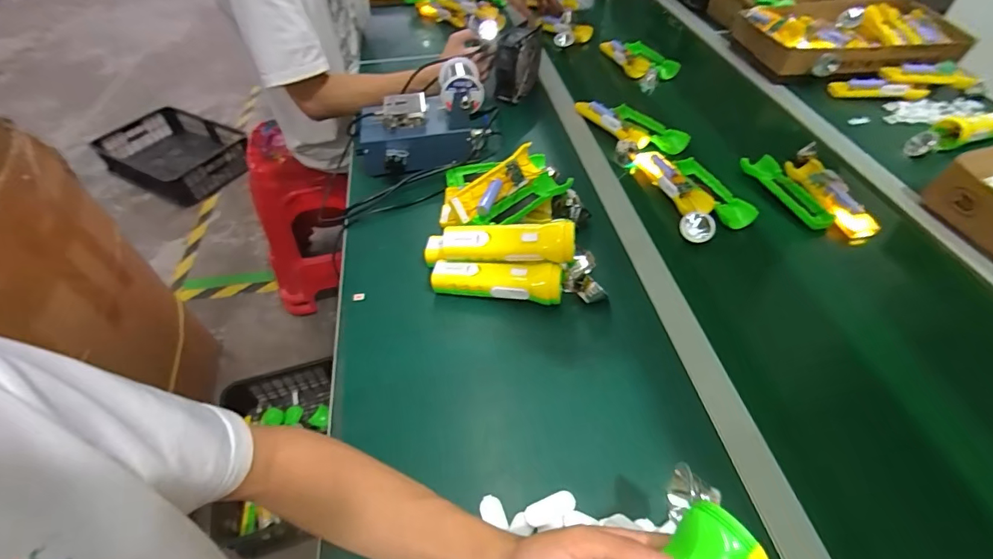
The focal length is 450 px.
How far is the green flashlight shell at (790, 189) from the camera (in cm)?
71.3
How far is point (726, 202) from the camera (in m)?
0.707
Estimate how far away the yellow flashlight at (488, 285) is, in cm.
57.4
